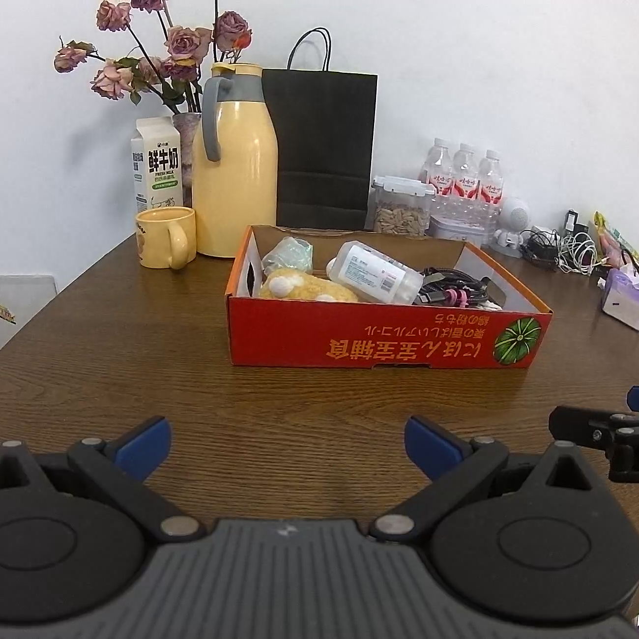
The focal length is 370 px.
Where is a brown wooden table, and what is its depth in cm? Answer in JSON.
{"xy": [144, 364], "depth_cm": 33.0}
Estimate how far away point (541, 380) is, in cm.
32.8
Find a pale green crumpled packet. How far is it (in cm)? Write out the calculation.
Pixel: (290, 252)
Edge pixels: (264, 255), (312, 254)
Size in the image = sqrt((312 - 264)**2 + (255 - 254)**2) = 48 px
Actual size ~ 6.0 cm
Distance from the camera = focal length * actual size / size in the image = 370 * 6.0 / 48 = 46.2 cm
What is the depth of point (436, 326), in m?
0.311
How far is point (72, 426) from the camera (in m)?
0.254
